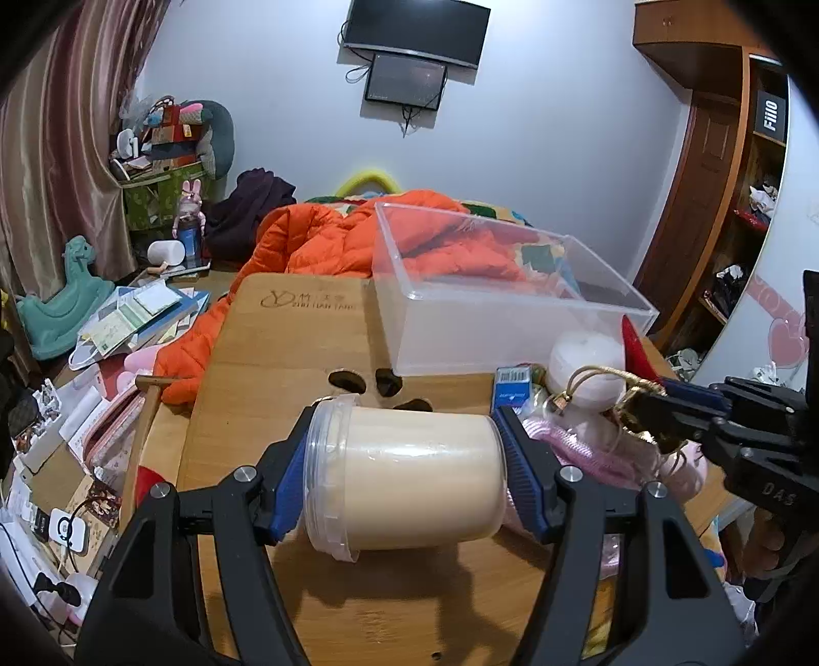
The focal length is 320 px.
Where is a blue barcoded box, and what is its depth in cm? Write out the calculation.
Position in the image: (513, 392)
Opposite edges: (493, 386), (532, 389)
Apparent span = √((532 - 493)² + (389 - 386)²) = 39 px
Actual span ≈ 2.8 cm
Distance from the camera = focal length × actual span / apparent span = 320 × 2.8 / 39 = 23.0 cm
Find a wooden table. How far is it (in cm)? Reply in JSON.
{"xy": [287, 359], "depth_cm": 21.4}
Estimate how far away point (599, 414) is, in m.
0.190
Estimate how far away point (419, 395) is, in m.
0.214
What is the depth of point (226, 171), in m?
1.366
